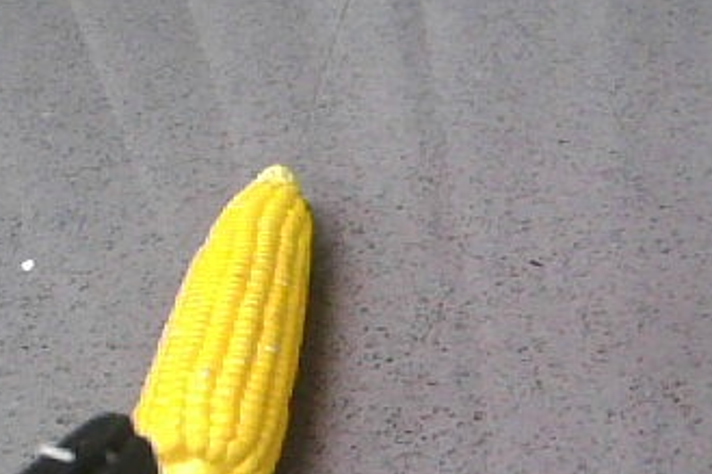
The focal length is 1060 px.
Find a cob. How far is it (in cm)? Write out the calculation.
Pixel: (215, 399)
Edge pixels: (164, 327), (298, 363)
Span in pixels = √((298 − 164)² + (363 − 327)²) = 139 px
Actual span ≈ 4.8 cm
Depth = focal length × actual span ÷ span in pixels = 1060 × 4.8 ÷ 139 = 36.6 cm
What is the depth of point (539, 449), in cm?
36.3
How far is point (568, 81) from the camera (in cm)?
56.9
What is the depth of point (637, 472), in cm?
35.1
